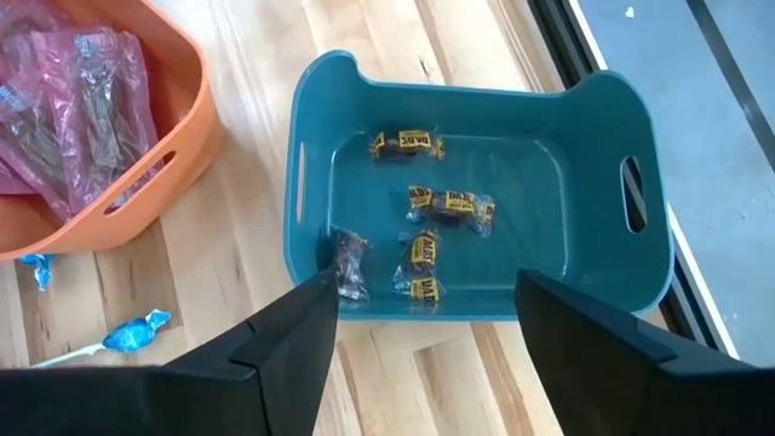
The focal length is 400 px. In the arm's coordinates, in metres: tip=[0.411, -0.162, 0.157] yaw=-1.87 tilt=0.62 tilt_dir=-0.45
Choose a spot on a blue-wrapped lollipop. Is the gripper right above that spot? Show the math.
Blue-wrapped lollipop: at (133, 334)
Where the gripper would land: (393, 301)
Error right in the image ≈ -0.150 m
Error up in the image ≈ -0.020 m
Image right, in the arm's axes = (cos(yaw), sin(yaw)) = (cos(-1.87), sin(-1.87)) = (-0.295, -0.956)
Image up, in the arm's axes = (-sin(yaw), cos(yaw)) = (0.956, -0.295)
Move = error right × image right + error up × image up = -0.150 × (-0.295, -0.956) + (-0.020) × (0.956, -0.295) = (0.025, 0.149) m
Target = tip + move = (0.411, -0.162) + (0.025, 0.149) = (0.436, -0.013) m
Length of the move = √(0.025² + 0.149²) = 0.151 m
Lined up (within 0.02 m)? 0.151 ≥ 0.02, so no
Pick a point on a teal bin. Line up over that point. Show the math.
Teal bin: at (541, 145)
Where the gripper would land: (393, 301)
Error right in the image ≈ 0.115 m
Error up in the image ≈ 0.117 m
Image right, in the arm's axes = (cos(yaw), sin(yaw)) = (cos(-1.87), sin(-1.87)) = (-0.295, -0.956)
Image up, in the arm's axes = (-sin(yaw), cos(yaw)) = (0.956, -0.295)
Move = error right × image right + error up × image up = 0.115 × (-0.295, -0.956) + 0.117 × (0.956, -0.295) = (0.078, -0.144) m
Target = tip + move = (0.411, -0.162) + (0.078, -0.144) = (0.489, -0.306) m
Length of the move = √(0.078² + (-0.144)²) = 0.164 m
Lined up before the move (within 0.02 m)? 0.164 ≥ 0.02, so no
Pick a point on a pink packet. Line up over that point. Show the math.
Pink packet: at (92, 64)
Where the gripper would land: (393, 301)
Error right in the image ≈ -0.187 m
Error up in the image ≈ 0.142 m
Image right, in the arm's axes = (cos(yaw), sin(yaw)) = (cos(-1.87), sin(-1.87)) = (-0.295, -0.956)
Image up, in the arm's axes = (-sin(yaw), cos(yaw)) = (0.956, -0.295)
Move = error right × image right + error up × image up = -0.187 × (-0.295, -0.956) + 0.142 × (0.956, -0.295) = (0.191, 0.137) m
Target = tip + move = (0.411, -0.162) + (0.191, 0.137) = (0.602, -0.025) m
Length of the move = √(0.191² + 0.137²) = 0.235 m
Lined up before the move (within 0.02 m)? 0.235 ≥ 0.02, so no
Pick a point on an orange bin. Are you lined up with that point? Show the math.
Orange bin: at (103, 225)
Where the gripper would land: (393, 301)
Error right in the image ≈ -0.154 m
Error up in the image ≈ 0.036 m
Image right, in the arm's axes = (cos(yaw), sin(yaw)) = (cos(-1.87), sin(-1.87)) = (-0.295, -0.956)
Image up, in the arm's axes = (-sin(yaw), cos(yaw)) = (0.956, -0.295)
Move = error right × image right + error up × image up = -0.154 × (-0.295, -0.956) + 0.036 × (0.956, -0.295) = (0.080, 0.137) m
Target = tip + move = (0.411, -0.162) + (0.080, 0.137) = (0.491, -0.025) m
Length of the move = √(0.080² + 0.137²) = 0.159 m
Lined up (within 0.02 m)? 0.159 ≥ 0.02, so no
